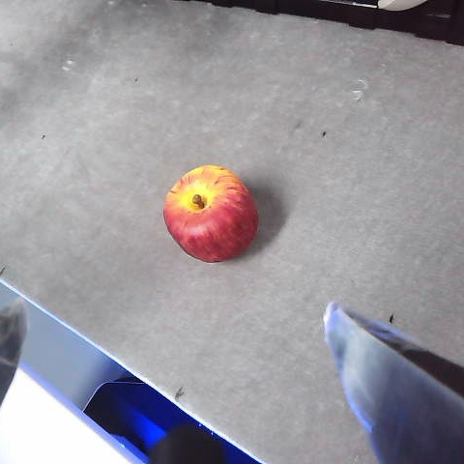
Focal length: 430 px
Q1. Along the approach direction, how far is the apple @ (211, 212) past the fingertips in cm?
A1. 18.3 centimeters

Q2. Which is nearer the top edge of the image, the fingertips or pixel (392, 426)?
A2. The fingertips

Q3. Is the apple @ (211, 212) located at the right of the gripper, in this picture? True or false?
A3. True

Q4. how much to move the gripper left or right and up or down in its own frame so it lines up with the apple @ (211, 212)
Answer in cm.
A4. Right 2.3 centimeters, down 2.9 centimeters

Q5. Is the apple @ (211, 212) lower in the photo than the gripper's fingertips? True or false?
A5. False

